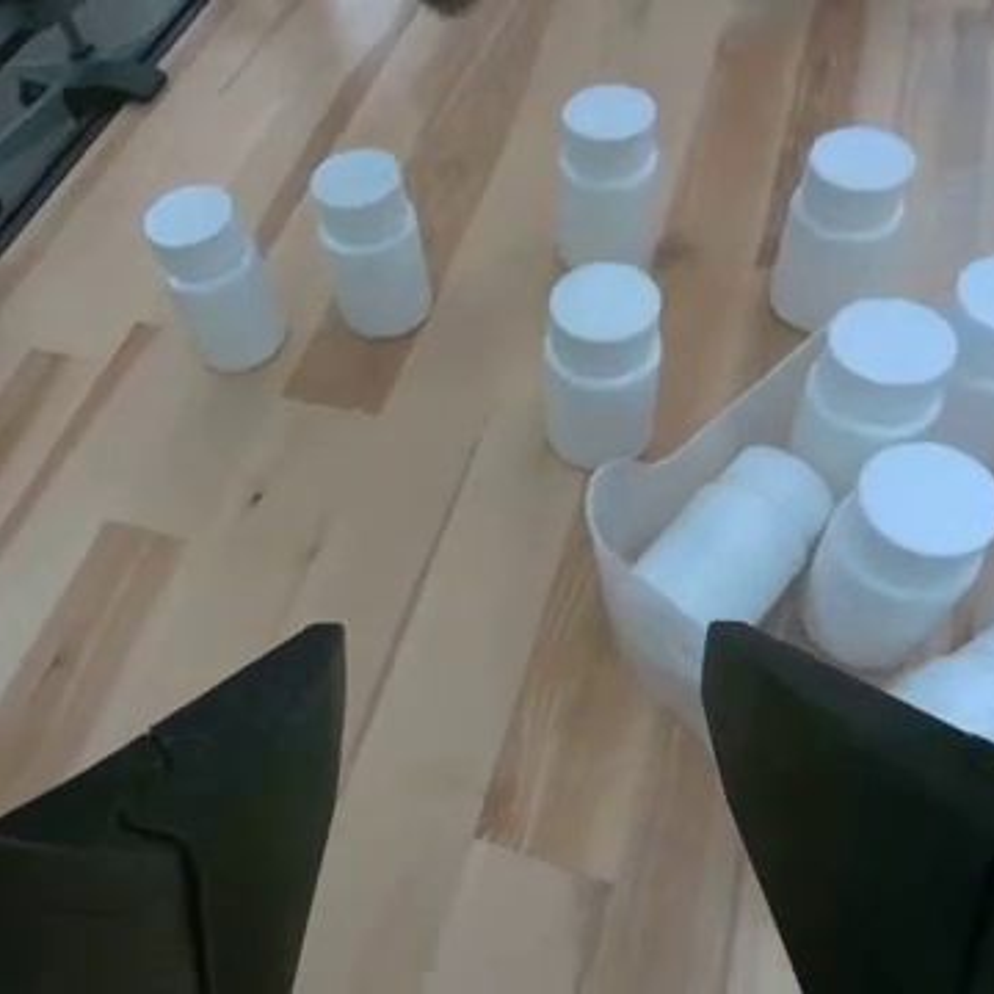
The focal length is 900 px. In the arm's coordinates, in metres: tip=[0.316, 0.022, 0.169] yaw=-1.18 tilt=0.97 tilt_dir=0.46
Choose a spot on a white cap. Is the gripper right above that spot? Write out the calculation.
White cap: pixel (197, 236)
Spot straight below the gripper: (538, 923)
Gap right in the image ≈ -0.115 m
Gap up in the image ≈ 0.225 m
Image right, in the arm's axes = (cos(yaw), sin(yaw)) = (cos(-1.18), sin(-1.18)) = (0.381, -0.925)
Image up, in the arm's axes = (-sin(yaw), cos(yaw)) = (0.925, 0.381)
Move = gap right · image right + gap up · image up = -0.115 · (0.381, -0.925) + 0.225 · (0.925, 0.381) = (0.164, 0.192) m
Goal = tip + move = (0.316, 0.022) + (0.164, 0.192) = (0.480, 0.214) m
Distance to move = √(0.164² + 0.192²) = 0.253 m
Lined up (within 0.02 m)? 0.253 ≥ 0.02, so no
